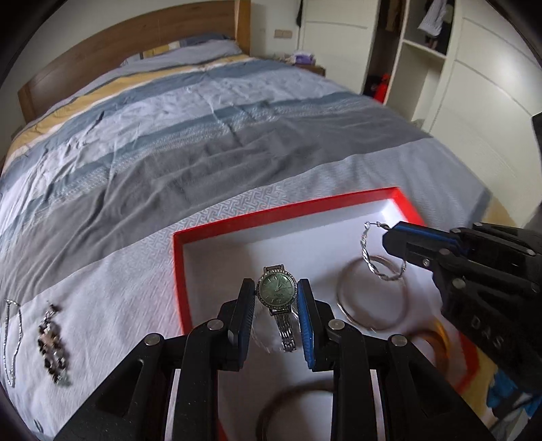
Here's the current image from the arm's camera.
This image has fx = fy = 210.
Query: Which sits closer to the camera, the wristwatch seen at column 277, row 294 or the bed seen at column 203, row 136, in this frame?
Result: wristwatch
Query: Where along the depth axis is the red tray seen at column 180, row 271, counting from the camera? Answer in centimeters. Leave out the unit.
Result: 12.8
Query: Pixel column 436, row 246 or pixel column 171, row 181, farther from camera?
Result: pixel column 171, row 181
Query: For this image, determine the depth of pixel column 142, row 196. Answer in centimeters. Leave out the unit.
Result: 21.6
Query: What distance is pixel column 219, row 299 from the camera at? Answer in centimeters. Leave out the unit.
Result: 15.0
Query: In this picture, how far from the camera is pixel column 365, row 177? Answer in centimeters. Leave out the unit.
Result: 24.3
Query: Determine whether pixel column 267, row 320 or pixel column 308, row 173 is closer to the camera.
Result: pixel column 267, row 320
